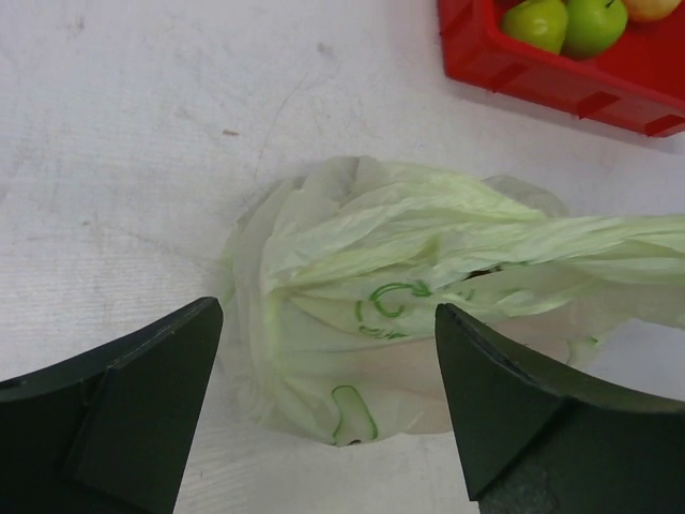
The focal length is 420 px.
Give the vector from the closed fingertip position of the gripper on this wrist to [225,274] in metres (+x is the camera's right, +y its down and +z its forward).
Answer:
(-0.078, -0.008, 0.156)

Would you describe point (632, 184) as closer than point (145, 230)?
No

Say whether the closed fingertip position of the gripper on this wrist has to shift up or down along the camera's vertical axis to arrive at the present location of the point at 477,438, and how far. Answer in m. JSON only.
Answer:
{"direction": "down", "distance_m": 0.026}

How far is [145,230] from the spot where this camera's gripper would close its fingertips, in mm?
193

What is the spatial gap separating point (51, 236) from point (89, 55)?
5.23 inches

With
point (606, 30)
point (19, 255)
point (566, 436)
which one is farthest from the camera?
point (606, 30)

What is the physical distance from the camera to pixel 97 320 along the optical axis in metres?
0.265

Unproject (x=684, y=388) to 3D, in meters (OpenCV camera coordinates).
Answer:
(0.431, 0.158, 0.521)

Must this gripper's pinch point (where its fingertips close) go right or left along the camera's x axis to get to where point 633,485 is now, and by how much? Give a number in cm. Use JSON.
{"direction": "right", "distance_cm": 4.3}

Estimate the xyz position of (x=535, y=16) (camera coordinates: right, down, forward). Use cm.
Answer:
(20.0, -25.1, 42.6)

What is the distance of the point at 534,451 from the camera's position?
0.073m

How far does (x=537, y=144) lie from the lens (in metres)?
0.489

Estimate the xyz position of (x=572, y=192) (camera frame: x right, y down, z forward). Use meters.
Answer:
(0.278, -0.084, 0.500)

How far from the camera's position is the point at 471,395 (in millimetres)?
108

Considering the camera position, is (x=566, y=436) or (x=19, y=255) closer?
(x=566, y=436)

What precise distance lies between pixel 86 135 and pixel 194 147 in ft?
0.231

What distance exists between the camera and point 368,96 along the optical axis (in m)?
0.394

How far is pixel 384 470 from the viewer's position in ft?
1.079

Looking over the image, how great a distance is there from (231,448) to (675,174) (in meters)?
0.709

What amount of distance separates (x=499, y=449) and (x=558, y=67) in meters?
0.432

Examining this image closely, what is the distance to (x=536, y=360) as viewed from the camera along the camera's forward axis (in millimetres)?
92

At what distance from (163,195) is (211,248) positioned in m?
0.050

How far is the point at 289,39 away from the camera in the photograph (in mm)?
368

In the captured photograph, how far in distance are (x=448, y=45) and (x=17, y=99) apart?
38.0 cm

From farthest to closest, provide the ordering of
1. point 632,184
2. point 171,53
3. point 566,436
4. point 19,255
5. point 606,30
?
point 632,184
point 606,30
point 171,53
point 19,255
point 566,436

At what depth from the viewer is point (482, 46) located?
38.6 centimetres

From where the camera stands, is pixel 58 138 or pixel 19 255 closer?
pixel 19 255
